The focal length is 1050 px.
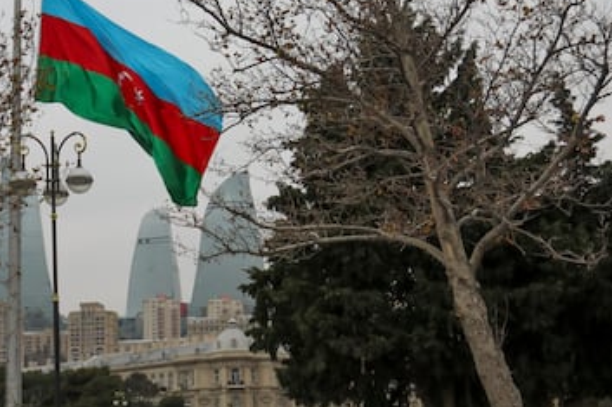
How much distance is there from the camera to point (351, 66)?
13685 millimetres

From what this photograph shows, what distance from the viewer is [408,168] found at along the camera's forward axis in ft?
51.6

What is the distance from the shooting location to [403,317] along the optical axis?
16704 millimetres

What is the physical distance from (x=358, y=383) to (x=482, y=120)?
601 centimetres

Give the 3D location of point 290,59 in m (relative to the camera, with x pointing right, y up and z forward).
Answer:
(-0.19, 1.71, 12.56)

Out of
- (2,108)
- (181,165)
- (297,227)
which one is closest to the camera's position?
(297,227)

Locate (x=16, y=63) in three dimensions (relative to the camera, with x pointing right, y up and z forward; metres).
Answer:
(-4.45, 2.17, 15.78)

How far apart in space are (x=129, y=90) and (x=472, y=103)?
36.8 ft

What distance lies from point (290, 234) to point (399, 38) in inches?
110

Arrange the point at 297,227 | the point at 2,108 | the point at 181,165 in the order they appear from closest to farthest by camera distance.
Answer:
the point at 297,227, the point at 2,108, the point at 181,165

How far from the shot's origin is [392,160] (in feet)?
55.7

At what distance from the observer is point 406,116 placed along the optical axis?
13678mm

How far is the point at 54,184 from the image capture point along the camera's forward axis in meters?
23.3

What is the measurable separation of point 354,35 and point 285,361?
6.92 meters

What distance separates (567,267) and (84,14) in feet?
42.5

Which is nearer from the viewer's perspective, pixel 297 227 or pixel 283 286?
pixel 297 227

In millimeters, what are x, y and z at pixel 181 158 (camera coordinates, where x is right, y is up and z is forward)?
(-2771, 1004, 23181)

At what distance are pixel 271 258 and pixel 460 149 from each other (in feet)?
15.3

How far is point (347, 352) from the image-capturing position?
16134 millimetres

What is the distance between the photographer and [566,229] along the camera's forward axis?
16709 mm

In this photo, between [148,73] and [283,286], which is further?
[148,73]

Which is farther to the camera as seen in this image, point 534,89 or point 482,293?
point 482,293

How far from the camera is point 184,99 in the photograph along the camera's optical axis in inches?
953
